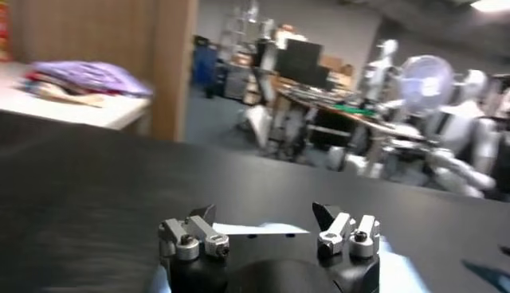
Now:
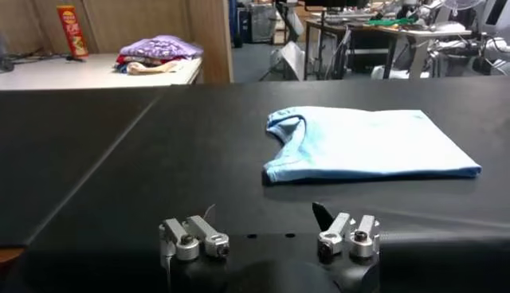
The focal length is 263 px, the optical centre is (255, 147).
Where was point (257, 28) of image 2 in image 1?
[231, 85]
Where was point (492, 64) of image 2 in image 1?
[438, 170]
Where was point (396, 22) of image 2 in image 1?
[357, 112]
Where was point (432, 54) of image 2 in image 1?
[386, 149]
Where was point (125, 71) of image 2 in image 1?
[33, 91]
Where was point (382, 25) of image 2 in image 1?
[345, 112]
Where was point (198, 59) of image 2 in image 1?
[144, 100]
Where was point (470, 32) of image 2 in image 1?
[421, 137]
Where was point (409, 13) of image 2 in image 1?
[369, 106]
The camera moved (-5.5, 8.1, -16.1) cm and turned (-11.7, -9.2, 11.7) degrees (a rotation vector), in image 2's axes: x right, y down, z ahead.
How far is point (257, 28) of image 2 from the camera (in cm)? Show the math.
Match in image 1: (231, 85)
Lens distortion: small
With the camera's turn undone = (231, 85) rotated by (11.7, 9.2, -11.7) degrees = (254, 28)
Parallax in x = 254 - 257 = -3 px, too small to triangulate
Estimated depth ≈ 576.3 cm
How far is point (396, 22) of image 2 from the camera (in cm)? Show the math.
Match in image 1: (357, 112)
Lens distortion: small
With the camera's turn undone = (357, 112) rotated by (11.7, 9.2, -11.7) degrees = (401, 22)
Parallax in x = 401 - 396 = 5 px, too small to triangulate
Estimated depth ≈ 178.8 cm
